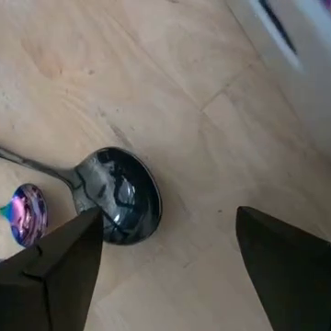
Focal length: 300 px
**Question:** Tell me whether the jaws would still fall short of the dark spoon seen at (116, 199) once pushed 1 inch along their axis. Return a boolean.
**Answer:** false

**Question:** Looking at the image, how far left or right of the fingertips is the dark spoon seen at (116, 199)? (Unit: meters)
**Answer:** 0.020 meters to the left

